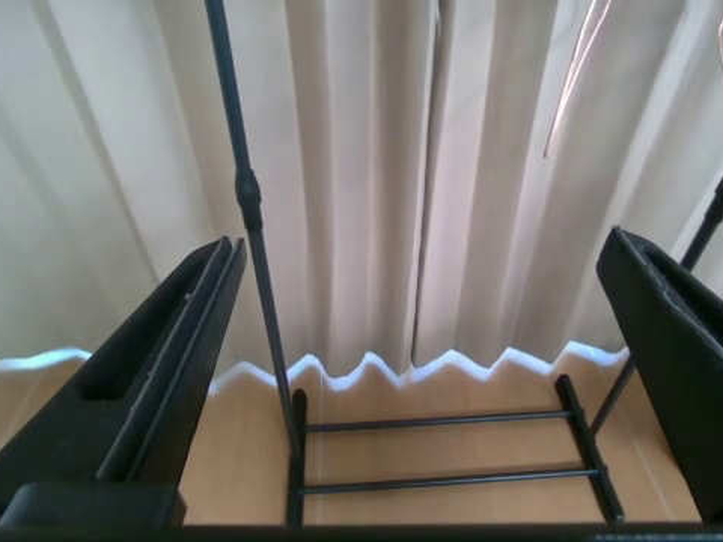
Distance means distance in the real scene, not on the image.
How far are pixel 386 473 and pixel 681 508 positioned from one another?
732mm

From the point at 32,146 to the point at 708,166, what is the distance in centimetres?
141.1

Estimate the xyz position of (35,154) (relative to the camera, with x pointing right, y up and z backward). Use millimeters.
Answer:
(-646, 232, -1003)

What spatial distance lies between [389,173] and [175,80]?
44.1cm

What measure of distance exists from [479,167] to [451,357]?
670 mm

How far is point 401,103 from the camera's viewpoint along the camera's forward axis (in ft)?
3.04

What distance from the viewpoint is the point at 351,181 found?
1049 millimetres

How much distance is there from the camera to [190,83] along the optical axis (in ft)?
2.98

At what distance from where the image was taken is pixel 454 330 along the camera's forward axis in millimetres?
1436

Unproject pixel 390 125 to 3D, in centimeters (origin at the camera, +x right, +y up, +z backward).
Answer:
(5.8, 28.6, -97.1)

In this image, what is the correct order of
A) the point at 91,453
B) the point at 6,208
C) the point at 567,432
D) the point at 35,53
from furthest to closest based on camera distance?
1. the point at 567,432
2. the point at 6,208
3. the point at 35,53
4. the point at 91,453

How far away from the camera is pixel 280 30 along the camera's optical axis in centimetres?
84.6

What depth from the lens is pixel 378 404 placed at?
1415mm

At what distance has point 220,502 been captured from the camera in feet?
3.98

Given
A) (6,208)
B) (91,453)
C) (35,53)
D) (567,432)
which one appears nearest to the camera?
(91,453)

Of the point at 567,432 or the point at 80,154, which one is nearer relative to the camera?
the point at 80,154

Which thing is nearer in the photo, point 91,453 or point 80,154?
point 91,453

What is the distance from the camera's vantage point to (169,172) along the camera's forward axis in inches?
40.65

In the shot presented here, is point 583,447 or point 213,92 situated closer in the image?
point 213,92

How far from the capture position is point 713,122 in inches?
38.78

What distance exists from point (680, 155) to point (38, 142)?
4.380 ft

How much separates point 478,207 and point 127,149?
743mm

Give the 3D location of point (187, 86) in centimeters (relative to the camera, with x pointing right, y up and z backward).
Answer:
(-31.6, 33.6, -91.2)
